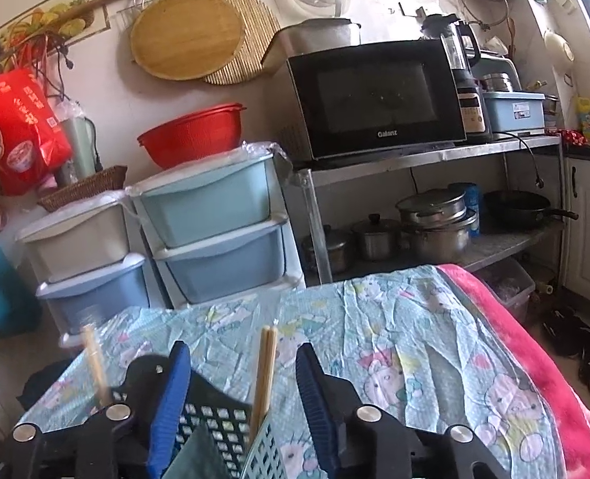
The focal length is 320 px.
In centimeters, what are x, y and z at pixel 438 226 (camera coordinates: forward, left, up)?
(85.1, -40.8, 4.3)

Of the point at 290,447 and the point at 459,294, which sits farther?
the point at 459,294

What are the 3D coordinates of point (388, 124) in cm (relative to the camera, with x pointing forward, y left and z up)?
(68.6, -22.0, 26.4)

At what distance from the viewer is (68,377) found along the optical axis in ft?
1.470

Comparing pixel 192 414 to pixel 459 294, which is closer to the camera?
pixel 192 414

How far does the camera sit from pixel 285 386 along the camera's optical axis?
0.375m

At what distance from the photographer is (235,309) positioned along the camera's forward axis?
616mm

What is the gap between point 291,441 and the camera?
0.947 feet

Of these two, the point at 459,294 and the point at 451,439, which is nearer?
the point at 451,439

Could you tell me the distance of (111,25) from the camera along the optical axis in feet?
2.630

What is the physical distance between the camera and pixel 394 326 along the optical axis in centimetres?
44.8

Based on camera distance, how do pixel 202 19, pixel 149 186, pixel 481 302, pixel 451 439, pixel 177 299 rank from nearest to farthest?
pixel 451 439 < pixel 481 302 < pixel 149 186 < pixel 177 299 < pixel 202 19

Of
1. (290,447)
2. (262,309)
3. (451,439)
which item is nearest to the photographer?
(451,439)

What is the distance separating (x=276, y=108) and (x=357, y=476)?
0.956 metres

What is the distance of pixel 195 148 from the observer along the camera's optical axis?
0.694m

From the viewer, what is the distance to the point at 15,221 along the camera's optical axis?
81.8 centimetres

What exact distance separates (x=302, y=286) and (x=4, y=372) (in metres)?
1.336

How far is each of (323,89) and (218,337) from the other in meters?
0.570

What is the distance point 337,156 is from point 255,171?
192 millimetres

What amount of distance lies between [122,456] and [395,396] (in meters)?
0.331

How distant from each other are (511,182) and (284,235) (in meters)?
1.227

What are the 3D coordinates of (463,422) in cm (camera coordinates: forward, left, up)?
(25.0, -17.7, -17.2)

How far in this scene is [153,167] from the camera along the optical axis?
0.955 metres
